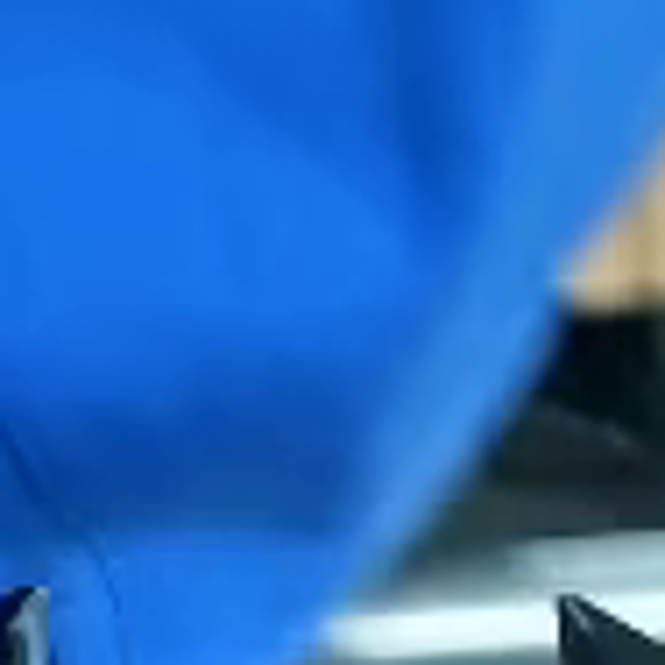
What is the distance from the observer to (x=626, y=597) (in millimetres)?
222

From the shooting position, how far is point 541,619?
223 millimetres

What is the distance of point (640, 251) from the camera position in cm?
20.7

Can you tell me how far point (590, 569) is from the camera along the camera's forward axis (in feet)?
0.72
